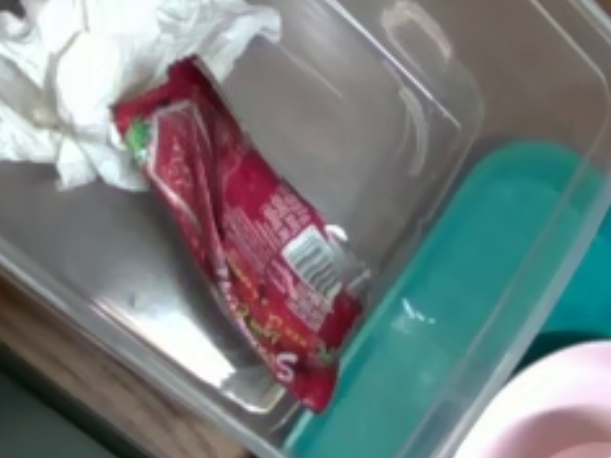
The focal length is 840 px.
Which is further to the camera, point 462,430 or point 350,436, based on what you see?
point 350,436

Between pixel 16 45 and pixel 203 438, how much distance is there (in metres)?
0.17

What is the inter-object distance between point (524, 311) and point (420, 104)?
0.13m

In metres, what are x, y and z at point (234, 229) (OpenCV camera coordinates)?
(-0.026, 0.000, 0.302)

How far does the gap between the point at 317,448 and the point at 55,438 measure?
0.343 ft

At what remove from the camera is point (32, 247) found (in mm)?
306

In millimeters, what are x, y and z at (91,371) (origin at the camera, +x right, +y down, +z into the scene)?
(-81, 54, 318)

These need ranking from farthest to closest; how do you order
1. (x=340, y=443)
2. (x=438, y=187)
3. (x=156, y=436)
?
(x=438, y=187), (x=340, y=443), (x=156, y=436)

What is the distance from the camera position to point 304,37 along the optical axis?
35.3 centimetres

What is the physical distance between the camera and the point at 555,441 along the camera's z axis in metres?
0.39

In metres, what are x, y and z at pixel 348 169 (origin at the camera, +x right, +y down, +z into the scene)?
(0.018, -0.025, 0.359)

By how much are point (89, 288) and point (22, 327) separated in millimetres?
28

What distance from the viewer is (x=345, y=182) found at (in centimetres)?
35.8

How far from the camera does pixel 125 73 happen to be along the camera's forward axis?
0.900 ft

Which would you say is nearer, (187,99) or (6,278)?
(187,99)

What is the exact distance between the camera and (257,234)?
312mm

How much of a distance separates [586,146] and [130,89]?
6.34 inches

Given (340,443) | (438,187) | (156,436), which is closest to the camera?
(156,436)

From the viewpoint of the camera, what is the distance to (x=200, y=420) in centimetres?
33.4

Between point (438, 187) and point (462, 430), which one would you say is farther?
point (438, 187)

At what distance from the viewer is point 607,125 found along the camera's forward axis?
11.88 inches

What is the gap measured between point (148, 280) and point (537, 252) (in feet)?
0.47

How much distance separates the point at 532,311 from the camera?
0.27m
